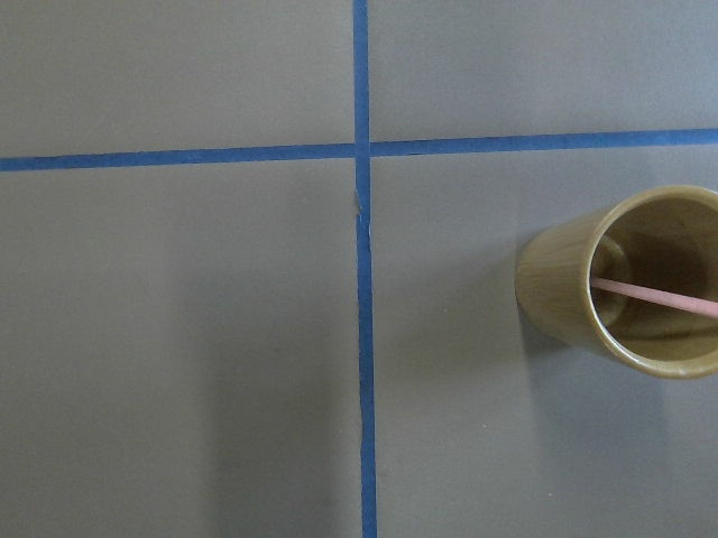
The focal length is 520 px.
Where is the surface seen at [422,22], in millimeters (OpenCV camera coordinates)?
(43, -169, 359)

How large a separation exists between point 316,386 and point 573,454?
179 mm

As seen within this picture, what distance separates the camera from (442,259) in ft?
1.168

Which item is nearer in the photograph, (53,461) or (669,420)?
(669,420)

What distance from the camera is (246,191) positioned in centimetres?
36.6

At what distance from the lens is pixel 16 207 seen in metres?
0.377

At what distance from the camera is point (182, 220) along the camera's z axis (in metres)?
0.369

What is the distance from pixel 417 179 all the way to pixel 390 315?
0.313 feet

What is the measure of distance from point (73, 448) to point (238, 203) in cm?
21.3

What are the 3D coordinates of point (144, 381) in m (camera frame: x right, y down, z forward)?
(-0.154, 0.081, 0.369)

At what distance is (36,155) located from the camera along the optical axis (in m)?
0.376

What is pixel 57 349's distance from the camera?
0.374 m

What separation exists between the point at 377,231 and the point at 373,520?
0.655ft

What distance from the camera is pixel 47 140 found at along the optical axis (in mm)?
376

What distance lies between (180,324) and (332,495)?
0.161 meters

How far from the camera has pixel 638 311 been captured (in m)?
0.323

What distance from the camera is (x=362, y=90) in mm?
361

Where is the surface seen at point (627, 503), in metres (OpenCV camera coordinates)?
(0.179, 0.158, 0.346)

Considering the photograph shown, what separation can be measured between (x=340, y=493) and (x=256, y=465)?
0.203 ft
